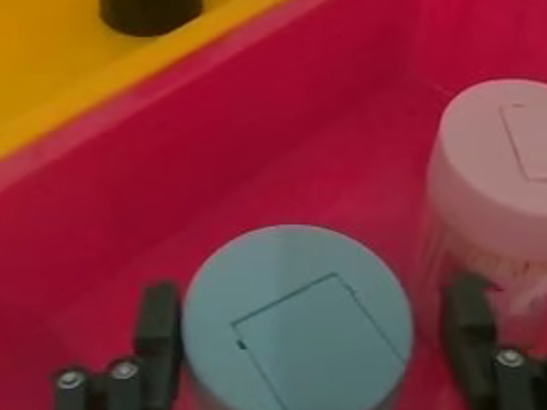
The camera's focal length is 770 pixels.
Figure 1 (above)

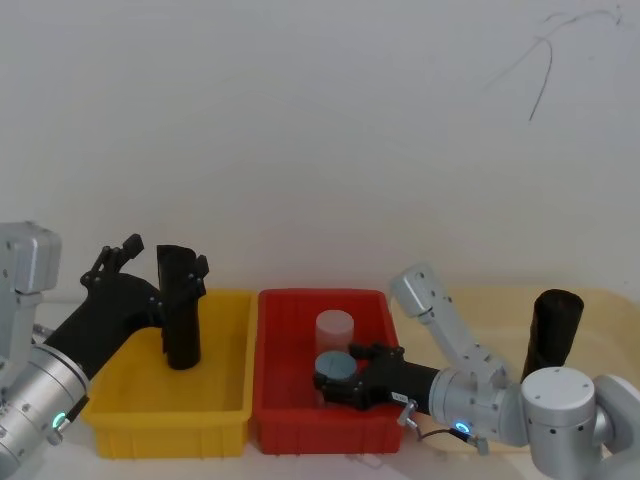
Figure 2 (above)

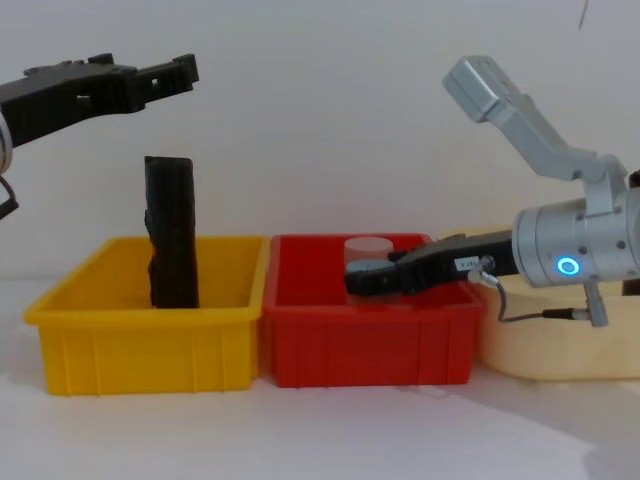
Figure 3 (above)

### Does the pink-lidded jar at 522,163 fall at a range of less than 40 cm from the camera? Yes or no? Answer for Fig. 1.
Yes.

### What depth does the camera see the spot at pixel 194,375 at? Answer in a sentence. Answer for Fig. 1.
The depth at the spot at pixel 194,375 is 17.0 cm.

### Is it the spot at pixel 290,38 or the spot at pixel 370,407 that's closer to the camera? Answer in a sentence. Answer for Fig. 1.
Between the spot at pixel 290,38 and the spot at pixel 370,407, the one that comes first in depth is the spot at pixel 370,407.

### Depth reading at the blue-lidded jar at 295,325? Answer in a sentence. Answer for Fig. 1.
The blue-lidded jar at 295,325 appears at a camera distance of 16.6 cm.

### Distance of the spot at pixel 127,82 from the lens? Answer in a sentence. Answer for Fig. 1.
The spot at pixel 127,82 lies at roughly 23.4 cm from the camera.

